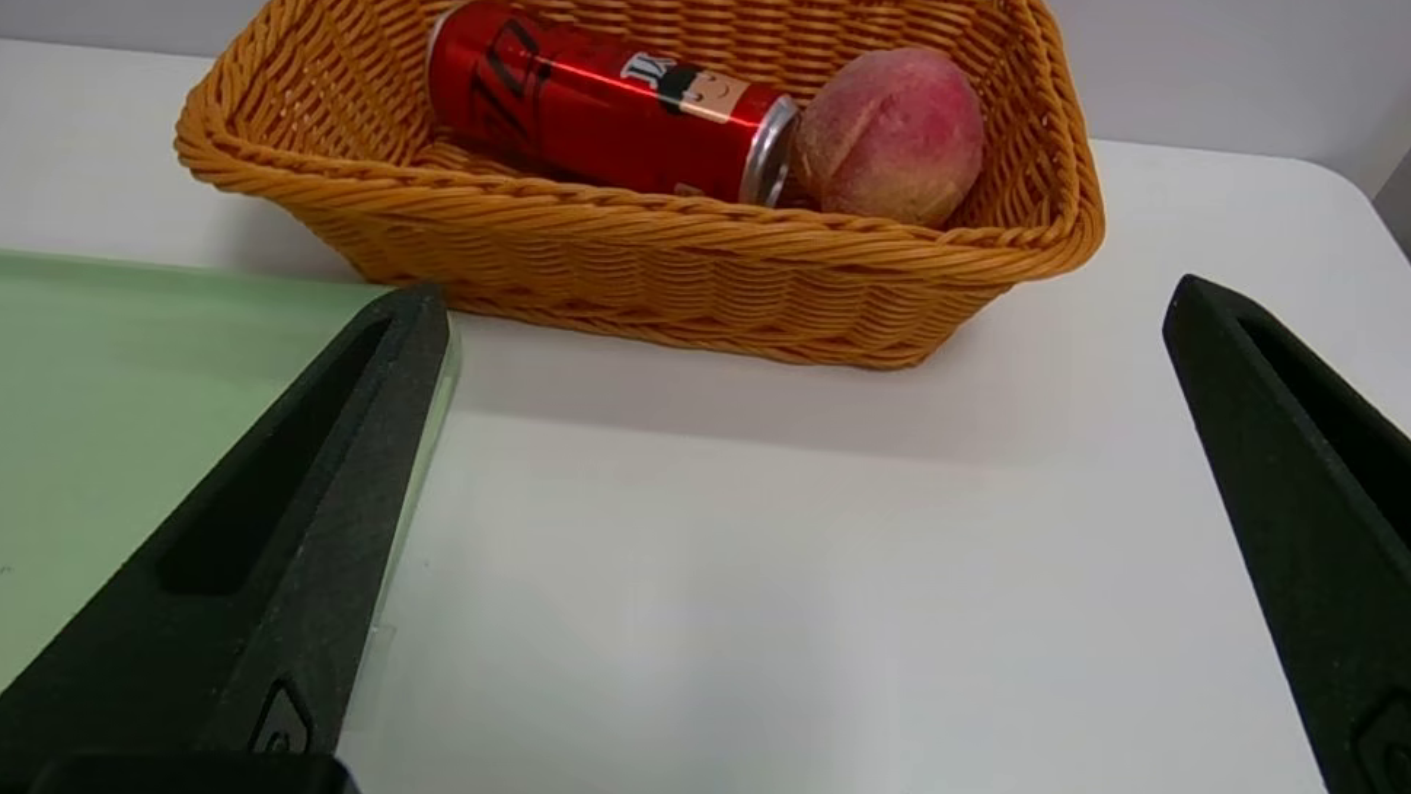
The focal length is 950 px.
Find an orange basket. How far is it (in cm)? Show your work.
Position in the image: (801, 286)
Edge pixels: (201, 83), (1099, 189)
Span in pixels = √((1099 − 201)² + (189 − 83)²) = 904 px
Actual span ≈ 29.7 cm
Depth = focal length × actual span ÷ span in pixels = 950 × 29.7 ÷ 904 = 31.2 cm
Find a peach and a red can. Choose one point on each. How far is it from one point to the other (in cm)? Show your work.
Peach: at (891, 133), depth ≈ 34.2 cm
Red can: at (574, 99), depth ≈ 37.6 cm
Gap across the image ≈ 12.2 cm
Depth gap = 37.6 − 34.2 = 3.4 cm
Distance = √(gap across the image² + depth gap²) = √(12.2² + 3.4²) = 12.7 cm
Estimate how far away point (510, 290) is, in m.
0.358
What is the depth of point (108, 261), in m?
0.365
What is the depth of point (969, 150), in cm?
35.2
